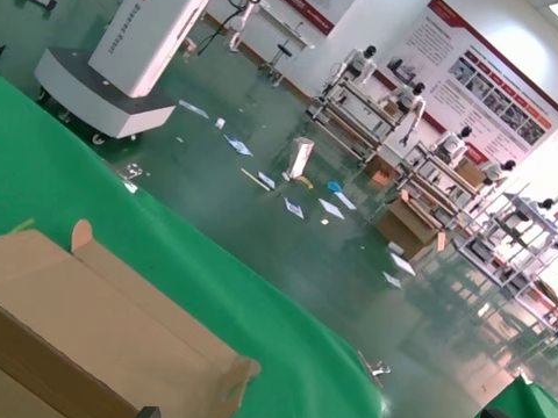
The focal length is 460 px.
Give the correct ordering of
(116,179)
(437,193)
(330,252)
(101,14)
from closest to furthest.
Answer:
1. (116,179)
2. (330,252)
3. (101,14)
4. (437,193)

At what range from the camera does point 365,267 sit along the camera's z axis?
3.546 metres

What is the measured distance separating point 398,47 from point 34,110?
7.335 m

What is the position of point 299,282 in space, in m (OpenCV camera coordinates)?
(0.117, 0.425, 2.610)

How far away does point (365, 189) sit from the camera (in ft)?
19.068

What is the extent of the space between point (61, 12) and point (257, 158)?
76.18 inches

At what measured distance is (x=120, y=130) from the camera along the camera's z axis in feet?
7.181

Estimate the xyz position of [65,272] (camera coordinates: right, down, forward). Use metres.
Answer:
(-0.232, 0.069, 0.493)

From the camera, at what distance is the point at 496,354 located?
3.997m

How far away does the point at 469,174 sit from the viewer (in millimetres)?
6988

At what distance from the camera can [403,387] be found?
97.04 inches

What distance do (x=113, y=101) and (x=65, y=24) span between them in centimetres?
181.6

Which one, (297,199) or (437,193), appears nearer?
(297,199)

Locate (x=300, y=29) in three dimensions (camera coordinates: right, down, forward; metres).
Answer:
(0.345, -2.864, 7.370)

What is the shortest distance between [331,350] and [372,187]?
5.566m

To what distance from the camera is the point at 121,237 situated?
619 millimetres

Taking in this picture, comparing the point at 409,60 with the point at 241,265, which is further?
the point at 409,60

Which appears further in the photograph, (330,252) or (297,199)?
(297,199)

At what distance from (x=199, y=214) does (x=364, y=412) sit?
192.3 cm

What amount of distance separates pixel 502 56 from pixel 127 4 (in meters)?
6.555

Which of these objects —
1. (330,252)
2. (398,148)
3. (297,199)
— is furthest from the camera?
(398,148)

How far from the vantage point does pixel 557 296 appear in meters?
6.778

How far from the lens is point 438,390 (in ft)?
8.846
